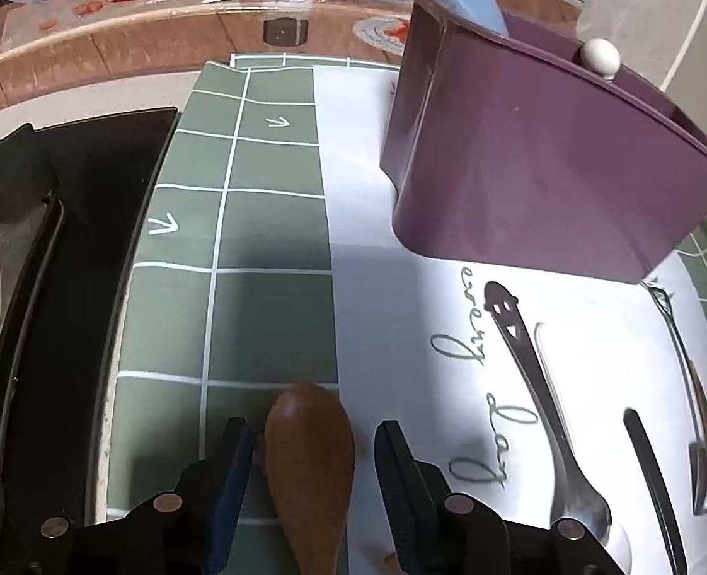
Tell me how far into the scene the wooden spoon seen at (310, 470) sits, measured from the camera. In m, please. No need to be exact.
0.11 metres.

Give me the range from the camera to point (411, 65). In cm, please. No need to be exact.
15 centimetres.

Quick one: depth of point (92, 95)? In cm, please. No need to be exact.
22 centimetres.

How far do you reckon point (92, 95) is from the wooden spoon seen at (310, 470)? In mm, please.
304 millimetres.

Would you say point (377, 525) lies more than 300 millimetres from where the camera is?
No.

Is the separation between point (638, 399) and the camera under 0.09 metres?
No.

